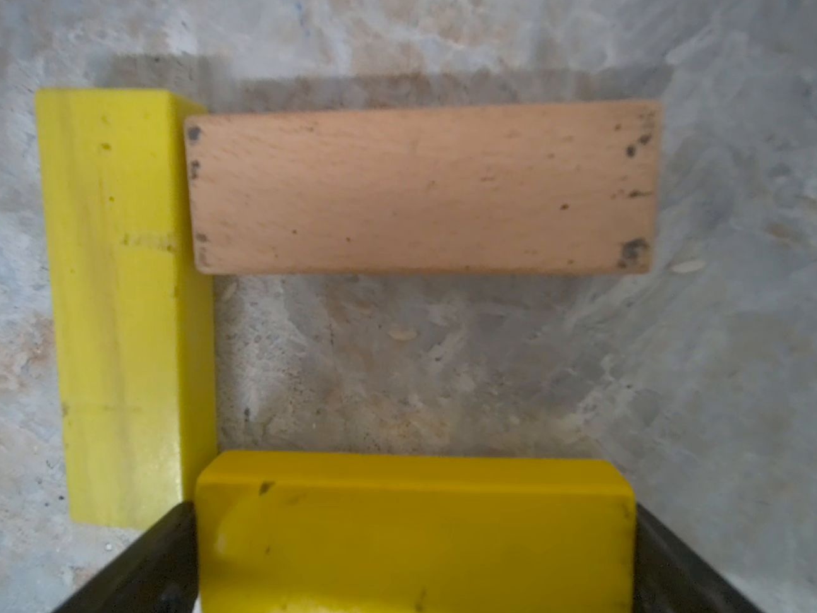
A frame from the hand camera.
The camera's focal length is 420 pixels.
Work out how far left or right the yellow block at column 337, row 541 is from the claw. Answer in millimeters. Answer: 14 millimetres to the left
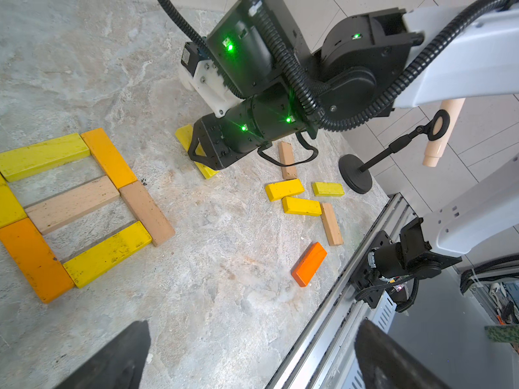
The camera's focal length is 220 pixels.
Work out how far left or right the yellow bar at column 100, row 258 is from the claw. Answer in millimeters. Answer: 175 millimetres to the left
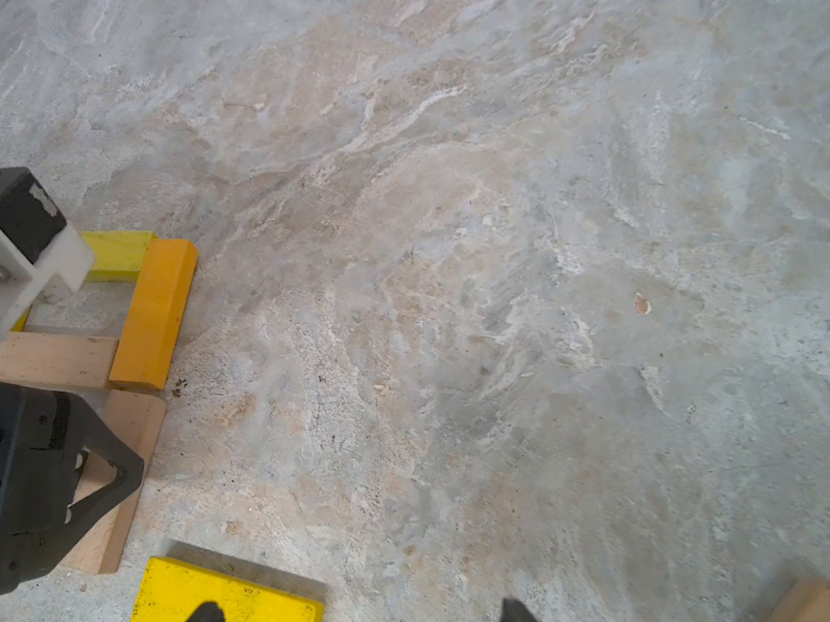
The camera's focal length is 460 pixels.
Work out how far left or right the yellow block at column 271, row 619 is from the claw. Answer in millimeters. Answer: 39 millimetres to the left
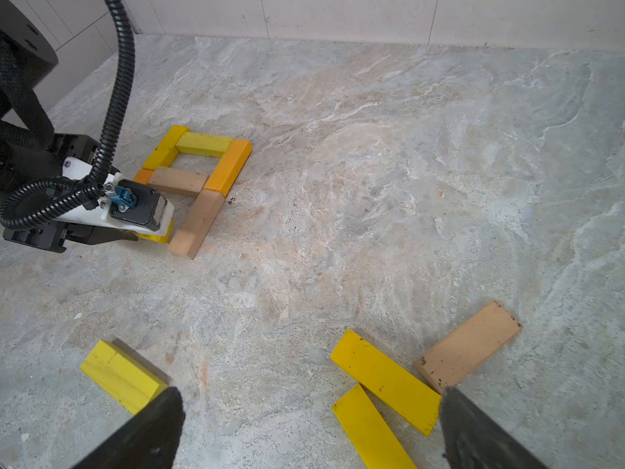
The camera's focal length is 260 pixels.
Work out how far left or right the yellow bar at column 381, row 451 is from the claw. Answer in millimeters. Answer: 56 millimetres to the right
